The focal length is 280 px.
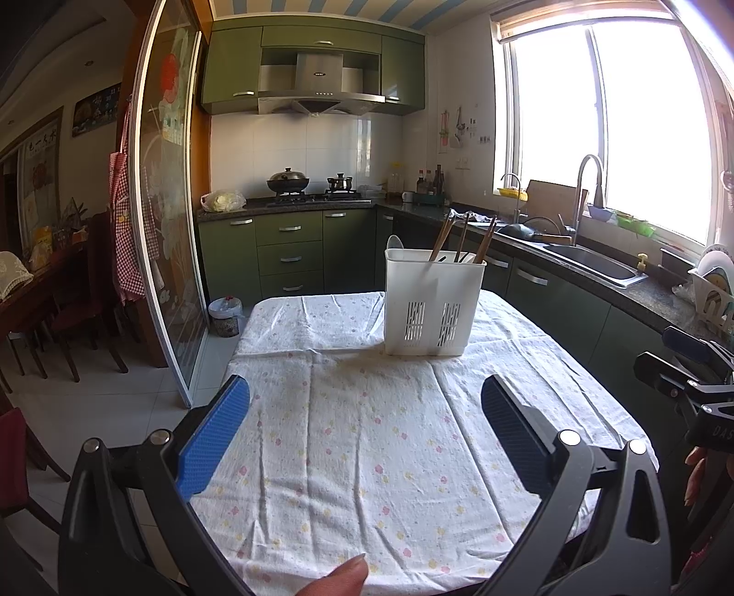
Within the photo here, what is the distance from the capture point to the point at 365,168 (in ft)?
7.778

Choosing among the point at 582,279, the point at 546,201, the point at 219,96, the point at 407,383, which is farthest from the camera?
the point at 219,96

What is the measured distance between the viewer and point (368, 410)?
1.087 ft

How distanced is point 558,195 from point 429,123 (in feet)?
4.370

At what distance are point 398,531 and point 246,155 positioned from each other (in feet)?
8.148

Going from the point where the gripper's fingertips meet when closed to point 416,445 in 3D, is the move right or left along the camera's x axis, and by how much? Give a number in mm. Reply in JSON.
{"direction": "right", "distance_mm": 58}

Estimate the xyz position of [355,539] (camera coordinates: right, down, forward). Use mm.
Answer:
(-8, 207, 179)

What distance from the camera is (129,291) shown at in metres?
1.045

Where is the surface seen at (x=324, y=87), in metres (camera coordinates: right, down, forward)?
(-0.306, -1.610, 1.677)

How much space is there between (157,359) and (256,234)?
104.6 cm

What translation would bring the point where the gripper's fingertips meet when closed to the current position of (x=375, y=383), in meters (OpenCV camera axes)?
(0.015, 0.080, 0.247)

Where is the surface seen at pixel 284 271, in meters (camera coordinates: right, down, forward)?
(-0.573, -0.207, 1.955)

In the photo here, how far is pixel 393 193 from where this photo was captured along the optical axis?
2451 millimetres

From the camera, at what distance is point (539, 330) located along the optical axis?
50.0 cm

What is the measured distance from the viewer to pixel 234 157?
1.940m

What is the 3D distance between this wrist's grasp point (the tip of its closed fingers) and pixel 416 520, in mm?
183

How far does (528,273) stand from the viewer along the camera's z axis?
0.812 metres

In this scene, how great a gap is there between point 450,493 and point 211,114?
8.632 feet

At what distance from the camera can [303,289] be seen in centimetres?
206.4

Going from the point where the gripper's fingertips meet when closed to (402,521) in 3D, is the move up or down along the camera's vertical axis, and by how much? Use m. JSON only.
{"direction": "down", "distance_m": 0.165}

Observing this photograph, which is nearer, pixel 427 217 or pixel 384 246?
pixel 427 217

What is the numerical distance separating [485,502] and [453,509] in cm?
3.4

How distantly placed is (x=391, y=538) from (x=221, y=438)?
0.199 metres

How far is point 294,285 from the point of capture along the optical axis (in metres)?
2.027

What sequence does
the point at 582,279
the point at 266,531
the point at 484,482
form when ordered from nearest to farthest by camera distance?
the point at 266,531
the point at 484,482
the point at 582,279

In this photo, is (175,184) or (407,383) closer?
(407,383)

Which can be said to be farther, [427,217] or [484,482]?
[427,217]
